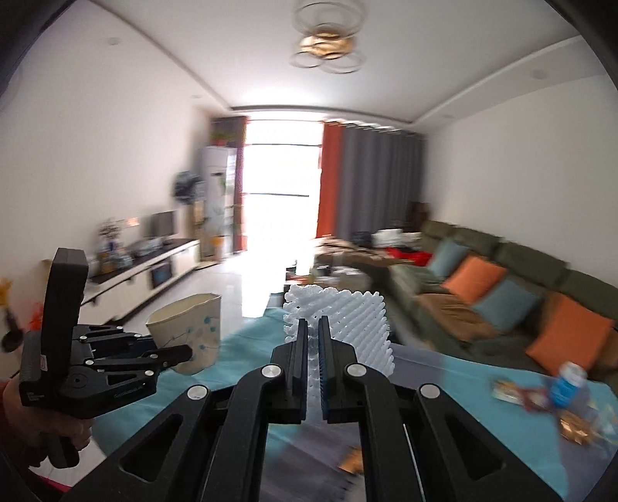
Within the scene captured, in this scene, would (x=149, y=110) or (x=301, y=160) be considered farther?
(x=301, y=160)

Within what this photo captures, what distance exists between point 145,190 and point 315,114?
2.636m

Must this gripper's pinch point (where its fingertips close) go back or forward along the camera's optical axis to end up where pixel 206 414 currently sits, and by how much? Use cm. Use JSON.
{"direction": "back", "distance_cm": 7.3}

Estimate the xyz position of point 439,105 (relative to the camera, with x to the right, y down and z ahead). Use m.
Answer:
(1.596, -2.009, 2.111)

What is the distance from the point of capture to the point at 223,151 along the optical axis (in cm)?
307.6

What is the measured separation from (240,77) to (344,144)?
77.56 inches

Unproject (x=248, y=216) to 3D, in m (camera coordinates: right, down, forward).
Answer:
(-1.068, -0.884, 3.907)

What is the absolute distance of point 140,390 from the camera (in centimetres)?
12.0

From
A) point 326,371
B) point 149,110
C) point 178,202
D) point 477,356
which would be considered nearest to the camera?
point 326,371

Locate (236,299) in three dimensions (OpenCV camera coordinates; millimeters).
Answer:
(-744, 319, 2283)

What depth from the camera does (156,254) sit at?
2030 millimetres

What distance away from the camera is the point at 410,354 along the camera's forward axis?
0.407m

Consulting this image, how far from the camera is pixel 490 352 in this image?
2.988 ft

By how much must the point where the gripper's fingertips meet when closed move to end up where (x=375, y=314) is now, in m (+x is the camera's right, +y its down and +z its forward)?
(0.043, -0.004, 0.029)

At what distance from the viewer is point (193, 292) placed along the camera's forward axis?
2.300 meters

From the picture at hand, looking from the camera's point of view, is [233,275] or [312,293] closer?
[312,293]

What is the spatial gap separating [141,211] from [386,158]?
11.702ft

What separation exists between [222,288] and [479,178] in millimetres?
3183

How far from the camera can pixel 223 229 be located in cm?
332.2

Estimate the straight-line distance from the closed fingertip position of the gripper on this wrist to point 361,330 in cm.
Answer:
3.6

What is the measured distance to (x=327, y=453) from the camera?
0.215m

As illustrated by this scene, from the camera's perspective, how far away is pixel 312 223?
381.0cm

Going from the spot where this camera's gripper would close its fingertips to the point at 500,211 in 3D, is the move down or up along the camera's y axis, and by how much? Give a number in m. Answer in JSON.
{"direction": "up", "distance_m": 0.587}

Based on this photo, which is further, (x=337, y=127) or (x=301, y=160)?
(x=301, y=160)

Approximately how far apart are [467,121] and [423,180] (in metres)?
1.476

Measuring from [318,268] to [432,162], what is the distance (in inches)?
113.73

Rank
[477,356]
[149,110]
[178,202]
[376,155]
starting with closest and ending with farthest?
1. [477,356]
2. [149,110]
3. [178,202]
4. [376,155]
